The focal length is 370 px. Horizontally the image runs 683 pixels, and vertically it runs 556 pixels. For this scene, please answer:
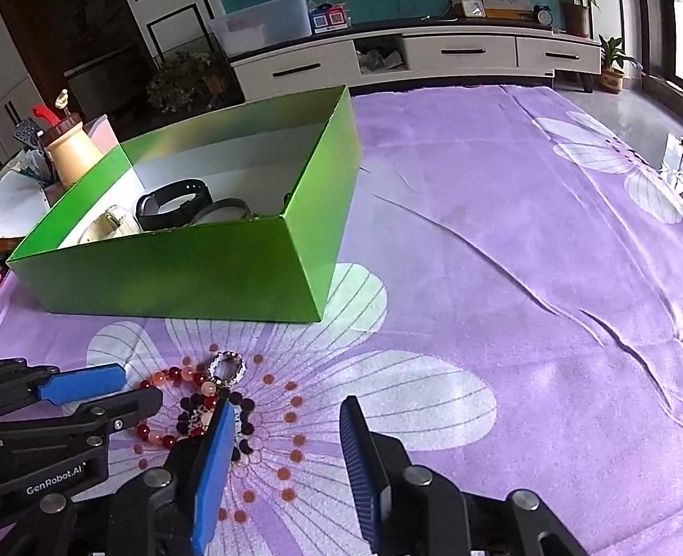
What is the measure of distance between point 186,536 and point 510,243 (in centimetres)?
23.5

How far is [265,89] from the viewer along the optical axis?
5.414 ft

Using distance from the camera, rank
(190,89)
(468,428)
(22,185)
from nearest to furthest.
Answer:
1. (468,428)
2. (22,185)
3. (190,89)

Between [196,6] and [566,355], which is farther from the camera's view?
[196,6]

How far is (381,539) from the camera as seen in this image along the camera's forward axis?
6.4cm

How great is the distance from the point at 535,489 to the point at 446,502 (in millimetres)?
90

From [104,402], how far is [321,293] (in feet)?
0.426

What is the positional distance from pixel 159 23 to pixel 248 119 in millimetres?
2010

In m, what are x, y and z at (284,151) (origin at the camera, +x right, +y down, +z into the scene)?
(-0.053, -0.126, 0.346)

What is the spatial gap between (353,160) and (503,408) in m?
0.224

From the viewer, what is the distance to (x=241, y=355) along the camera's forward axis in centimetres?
19.4

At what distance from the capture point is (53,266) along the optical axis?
0.207 meters

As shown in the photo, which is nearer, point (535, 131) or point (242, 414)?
point (242, 414)

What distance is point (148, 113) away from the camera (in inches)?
110.95

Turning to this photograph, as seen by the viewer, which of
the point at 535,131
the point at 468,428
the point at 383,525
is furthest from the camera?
the point at 535,131

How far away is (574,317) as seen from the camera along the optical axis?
0.575ft

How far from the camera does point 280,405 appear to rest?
6.79 inches

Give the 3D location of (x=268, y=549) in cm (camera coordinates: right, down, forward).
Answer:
(-2.7, 11.3, 12.0)

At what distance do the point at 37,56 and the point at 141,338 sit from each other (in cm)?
286.3

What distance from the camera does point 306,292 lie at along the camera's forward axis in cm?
18.6

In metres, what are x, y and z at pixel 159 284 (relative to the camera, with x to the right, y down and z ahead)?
(-0.109, 0.002, 0.201)

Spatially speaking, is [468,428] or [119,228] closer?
[468,428]

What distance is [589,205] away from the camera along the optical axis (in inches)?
9.45
